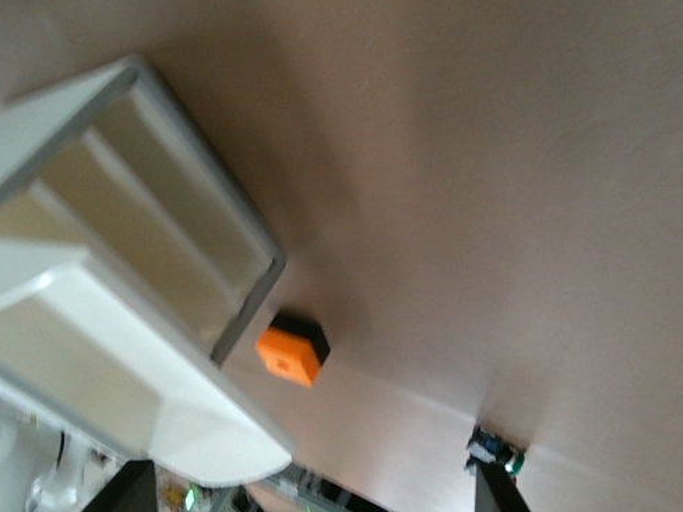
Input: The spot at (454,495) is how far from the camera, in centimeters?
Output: 105.9
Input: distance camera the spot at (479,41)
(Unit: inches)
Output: 13.7
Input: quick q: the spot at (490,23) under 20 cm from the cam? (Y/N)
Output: N
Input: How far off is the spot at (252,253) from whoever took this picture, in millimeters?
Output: 650
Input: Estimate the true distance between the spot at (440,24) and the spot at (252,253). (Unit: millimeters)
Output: 373
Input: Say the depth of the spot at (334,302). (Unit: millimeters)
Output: 694
